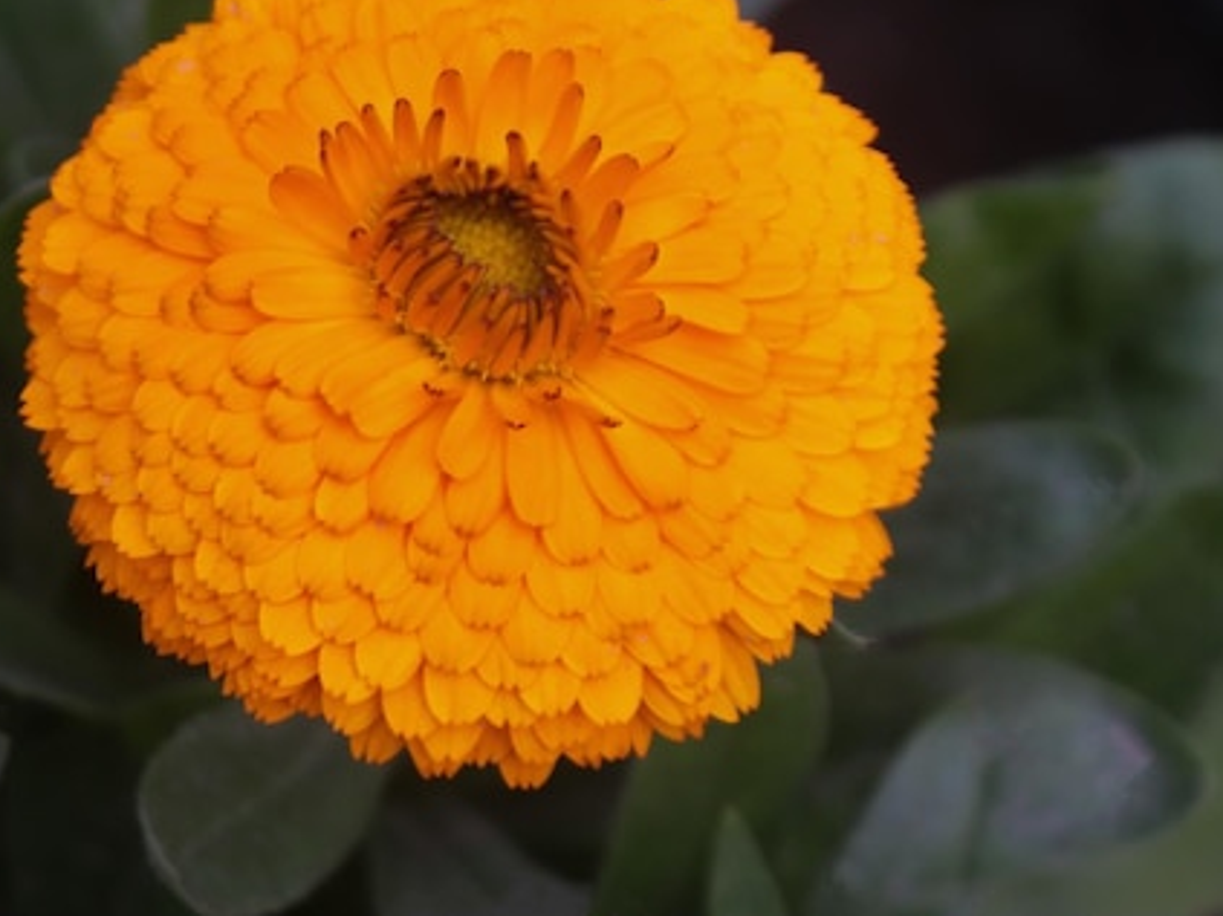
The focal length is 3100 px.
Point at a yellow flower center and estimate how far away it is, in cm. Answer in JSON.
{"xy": [478, 270], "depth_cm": 21.7}
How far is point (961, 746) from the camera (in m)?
0.262
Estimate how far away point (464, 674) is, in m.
0.209
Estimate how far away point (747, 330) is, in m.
0.215
